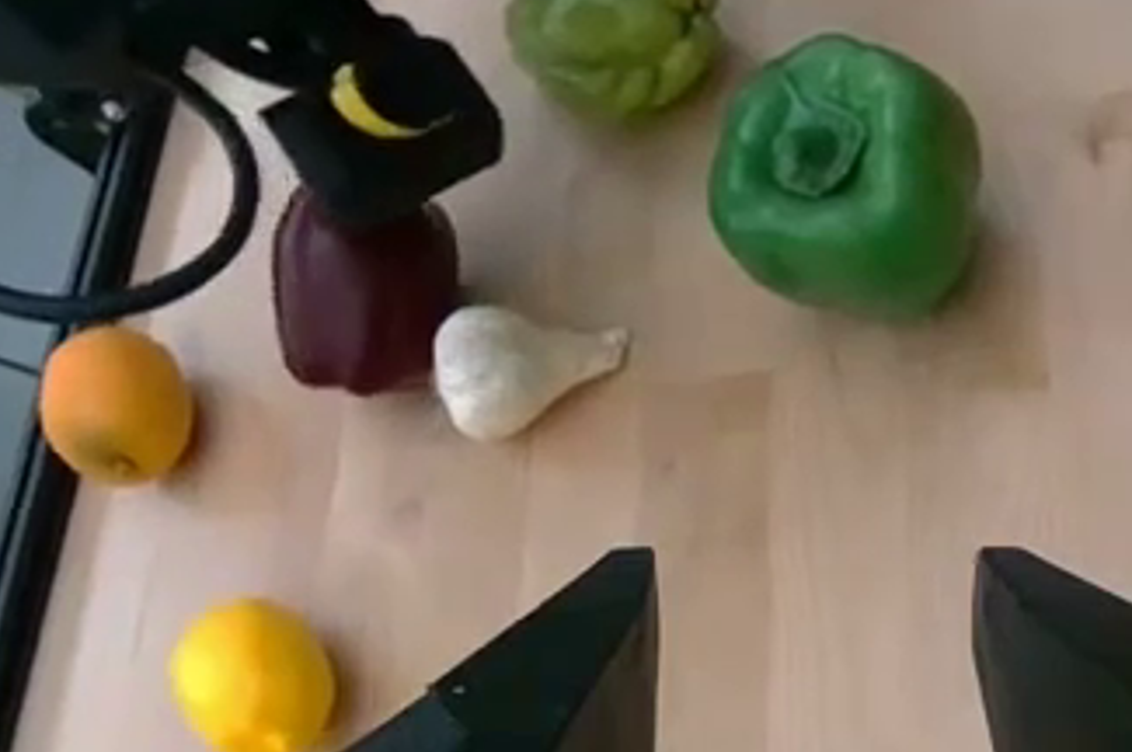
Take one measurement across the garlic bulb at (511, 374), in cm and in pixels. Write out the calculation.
Actual span ≈ 6.0 cm
Edge pixels: (437, 374), (607, 374)
Span in the image = 607 - 437 = 170 px
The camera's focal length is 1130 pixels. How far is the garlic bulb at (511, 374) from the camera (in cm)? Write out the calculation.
Depth = focal length · actual span / span in the image = 1130 · 6.0 / 170 = 39.9 cm
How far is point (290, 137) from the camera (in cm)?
33.1
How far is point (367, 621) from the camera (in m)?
0.424
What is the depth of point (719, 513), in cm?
37.7
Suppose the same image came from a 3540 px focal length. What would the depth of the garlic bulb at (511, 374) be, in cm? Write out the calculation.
Depth = focal length · actual span / span in the image = 3540 · 6.0 / 170 = 124.9 cm
